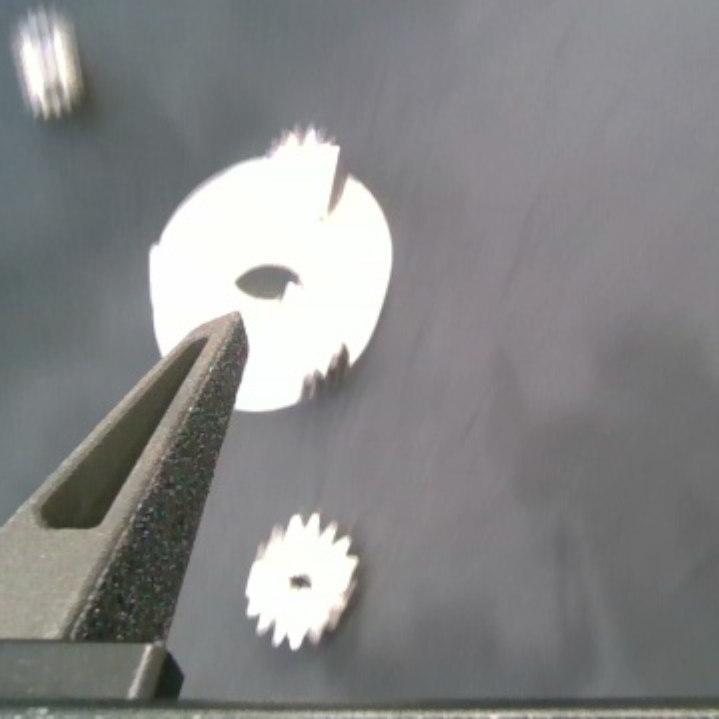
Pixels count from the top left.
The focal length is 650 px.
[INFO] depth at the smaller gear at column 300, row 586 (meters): 0.302
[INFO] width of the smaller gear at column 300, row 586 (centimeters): 4.8
